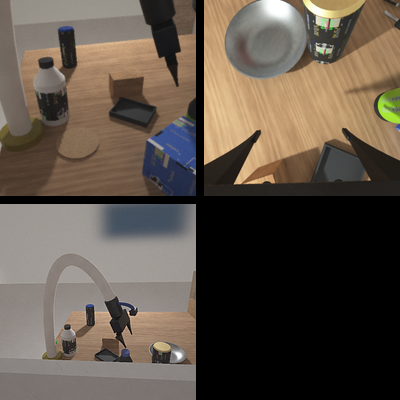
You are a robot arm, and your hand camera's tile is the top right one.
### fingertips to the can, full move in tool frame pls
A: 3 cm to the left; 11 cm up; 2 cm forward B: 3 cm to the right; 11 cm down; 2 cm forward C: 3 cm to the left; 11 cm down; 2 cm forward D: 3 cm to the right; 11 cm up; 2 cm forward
D

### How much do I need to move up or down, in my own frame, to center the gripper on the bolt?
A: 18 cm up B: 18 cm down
A

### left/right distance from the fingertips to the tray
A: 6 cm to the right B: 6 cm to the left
A

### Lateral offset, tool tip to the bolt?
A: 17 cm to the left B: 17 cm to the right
B

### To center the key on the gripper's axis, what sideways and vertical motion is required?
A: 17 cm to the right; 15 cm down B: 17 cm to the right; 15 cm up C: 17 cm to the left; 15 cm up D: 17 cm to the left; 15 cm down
B

